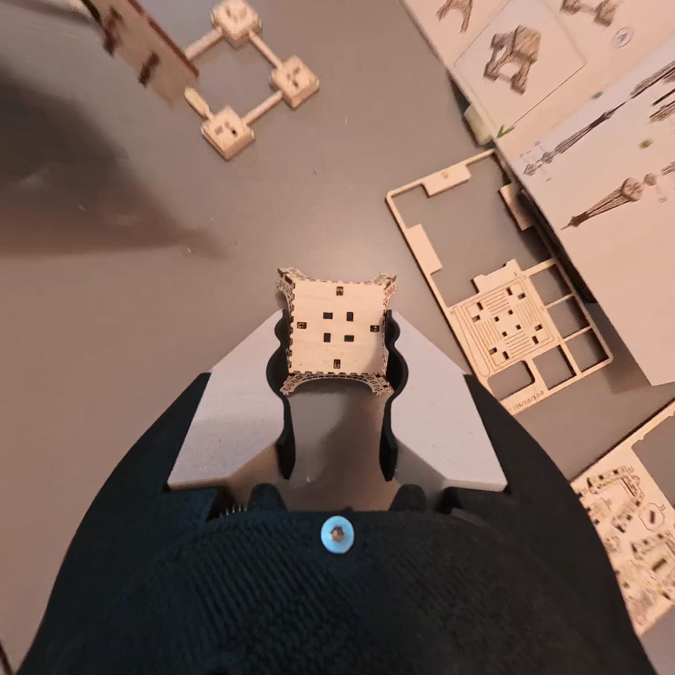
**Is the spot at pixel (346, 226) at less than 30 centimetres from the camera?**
yes

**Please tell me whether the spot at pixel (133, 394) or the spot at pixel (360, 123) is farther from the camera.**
The spot at pixel (360, 123) is farther.

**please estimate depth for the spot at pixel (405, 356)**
It's roughly 9.9 centimetres from the lens.

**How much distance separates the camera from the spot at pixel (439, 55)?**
That's 20.5 centimetres.

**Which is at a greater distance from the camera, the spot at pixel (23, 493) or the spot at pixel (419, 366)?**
I think the spot at pixel (23, 493).

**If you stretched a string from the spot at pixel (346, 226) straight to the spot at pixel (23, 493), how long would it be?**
They're about 24.7 centimetres apart.

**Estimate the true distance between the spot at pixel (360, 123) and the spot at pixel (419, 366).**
roughly 19.0 centimetres

